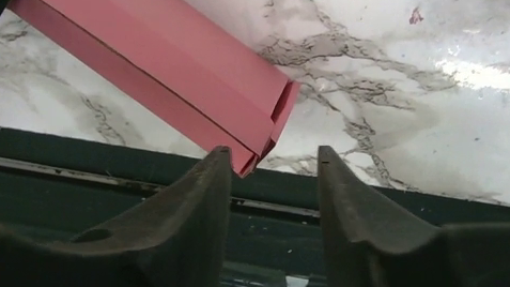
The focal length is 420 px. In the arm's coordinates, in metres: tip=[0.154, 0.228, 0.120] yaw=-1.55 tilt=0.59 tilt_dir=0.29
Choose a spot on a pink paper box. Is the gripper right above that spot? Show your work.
Pink paper box: at (98, 5)
Going straight down, the gripper lands at: (311, 80)
Gap right in the picture ≈ -0.076 m
Gap up in the picture ≈ 0.051 m
Picture right, in the arm's axes = (cos(yaw), sin(yaw)) = (cos(-1.55), sin(-1.55)) = (0.021, -1.000)
Picture up, in the arm's axes = (-sin(yaw), cos(yaw)) = (1.000, 0.021)
Move = gap right × picture right + gap up × picture up = -0.076 × (0.021, -1.000) + 0.051 × (1.000, 0.021) = (0.049, 0.077) m
Target = tip + move = (0.154, 0.228) + (0.049, 0.077) = (0.203, 0.305) m
Length of the move = √(0.049² + 0.077²) = 0.091 m
Lined up (within 0.02 m)? 0.091 ≥ 0.02, so no
